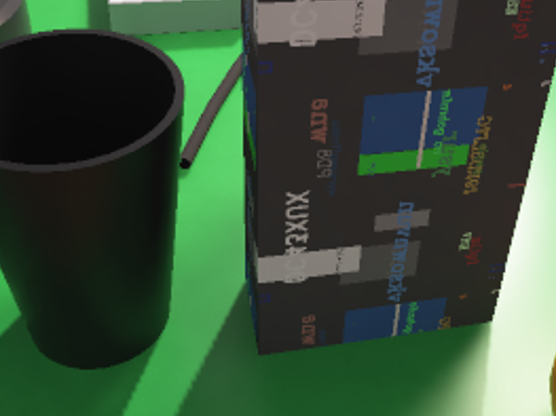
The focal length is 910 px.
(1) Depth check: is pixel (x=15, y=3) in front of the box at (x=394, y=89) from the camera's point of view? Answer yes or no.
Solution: No
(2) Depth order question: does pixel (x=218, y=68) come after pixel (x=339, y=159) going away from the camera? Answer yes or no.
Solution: Yes
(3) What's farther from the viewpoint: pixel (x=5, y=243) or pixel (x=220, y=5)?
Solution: Pixel (x=220, y=5).
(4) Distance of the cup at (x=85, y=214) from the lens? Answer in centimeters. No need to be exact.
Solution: It's roughly 28 cm from the lens.
